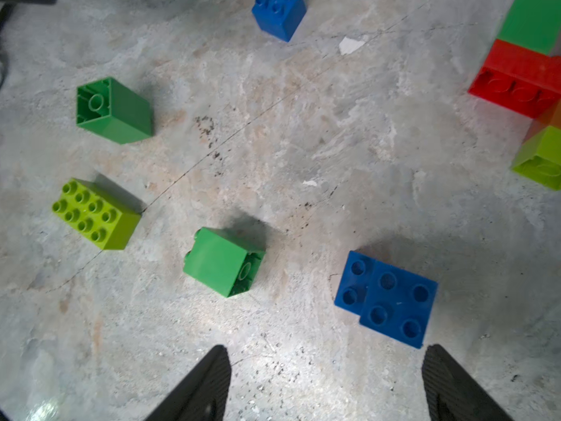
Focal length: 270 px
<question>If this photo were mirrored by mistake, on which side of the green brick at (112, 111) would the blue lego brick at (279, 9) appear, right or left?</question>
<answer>Left</answer>
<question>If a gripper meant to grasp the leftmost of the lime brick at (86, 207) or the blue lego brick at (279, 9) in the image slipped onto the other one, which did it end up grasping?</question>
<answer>The blue lego brick</answer>
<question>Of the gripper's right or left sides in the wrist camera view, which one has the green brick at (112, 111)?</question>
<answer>Left</answer>
